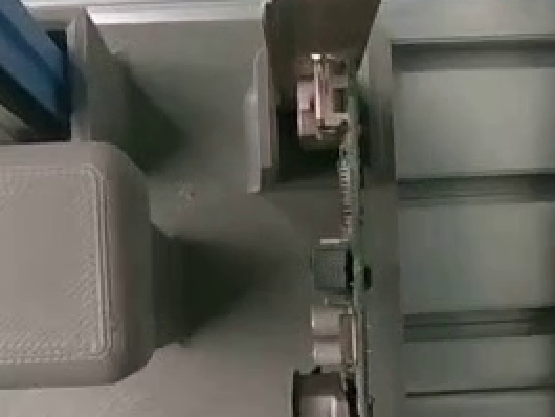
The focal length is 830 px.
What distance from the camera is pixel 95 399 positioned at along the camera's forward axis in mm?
231

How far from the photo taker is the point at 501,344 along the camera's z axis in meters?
0.241

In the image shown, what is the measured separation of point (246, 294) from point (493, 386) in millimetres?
78

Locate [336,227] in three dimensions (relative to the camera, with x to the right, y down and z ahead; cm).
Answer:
(1.7, 0.6, 23.9)

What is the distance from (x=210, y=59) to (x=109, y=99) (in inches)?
1.41

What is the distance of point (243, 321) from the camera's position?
235 mm

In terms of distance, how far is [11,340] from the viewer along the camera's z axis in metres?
0.095

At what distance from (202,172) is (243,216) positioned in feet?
0.057

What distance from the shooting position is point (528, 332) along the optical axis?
0.241 meters

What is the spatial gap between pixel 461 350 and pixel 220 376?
71 millimetres

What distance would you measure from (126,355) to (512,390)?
17.0 cm

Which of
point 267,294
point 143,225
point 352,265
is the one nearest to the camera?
point 143,225

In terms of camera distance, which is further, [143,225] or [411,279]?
[411,279]

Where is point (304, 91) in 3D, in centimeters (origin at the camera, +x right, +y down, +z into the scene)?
(0.6, -2.4, 17.9)

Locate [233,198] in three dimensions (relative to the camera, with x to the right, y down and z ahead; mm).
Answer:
(-12, -2, 239)

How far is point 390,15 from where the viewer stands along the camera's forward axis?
0.252 m

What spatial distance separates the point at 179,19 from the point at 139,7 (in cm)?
1.2

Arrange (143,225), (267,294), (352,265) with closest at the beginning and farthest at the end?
(143,225)
(352,265)
(267,294)

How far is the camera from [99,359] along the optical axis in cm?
9.6

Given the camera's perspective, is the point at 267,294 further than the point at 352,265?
Yes

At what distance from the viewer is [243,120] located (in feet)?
0.793

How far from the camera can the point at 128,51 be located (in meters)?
0.245
